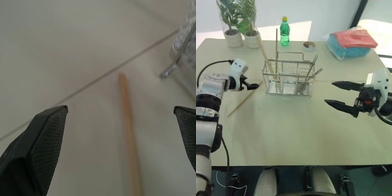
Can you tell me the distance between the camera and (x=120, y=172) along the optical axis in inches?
5.03

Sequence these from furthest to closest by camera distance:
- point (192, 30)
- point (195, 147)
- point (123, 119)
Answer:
point (123, 119) → point (192, 30) → point (195, 147)

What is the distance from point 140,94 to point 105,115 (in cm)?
4.0

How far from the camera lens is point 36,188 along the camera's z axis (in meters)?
0.064

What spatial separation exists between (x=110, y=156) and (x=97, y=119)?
0.114 feet

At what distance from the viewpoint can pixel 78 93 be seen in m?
0.165

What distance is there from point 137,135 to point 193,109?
0.196 feet

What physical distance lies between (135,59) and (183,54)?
0.051m

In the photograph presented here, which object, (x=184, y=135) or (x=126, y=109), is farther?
(x=126, y=109)

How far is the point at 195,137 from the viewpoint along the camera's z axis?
0.077m

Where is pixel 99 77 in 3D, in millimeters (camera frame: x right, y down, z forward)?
(1, -21, 170)

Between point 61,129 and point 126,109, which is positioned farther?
point 126,109

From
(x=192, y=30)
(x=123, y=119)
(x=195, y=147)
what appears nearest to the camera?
(x=195, y=147)

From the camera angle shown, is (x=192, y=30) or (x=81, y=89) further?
(x=81, y=89)

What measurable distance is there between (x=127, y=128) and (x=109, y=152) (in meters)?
0.026

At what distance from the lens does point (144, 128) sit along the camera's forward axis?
0.140 meters

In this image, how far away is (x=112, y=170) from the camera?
12.9cm

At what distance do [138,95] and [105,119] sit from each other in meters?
0.040

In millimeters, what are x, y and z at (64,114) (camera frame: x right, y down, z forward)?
(-20, 10, 100)

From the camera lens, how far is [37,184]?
0.063 meters

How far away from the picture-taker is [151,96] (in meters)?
0.153

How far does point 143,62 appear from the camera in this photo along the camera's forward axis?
170mm

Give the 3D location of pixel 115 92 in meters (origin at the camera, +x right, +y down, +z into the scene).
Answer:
(0.018, -0.006, 0.160)
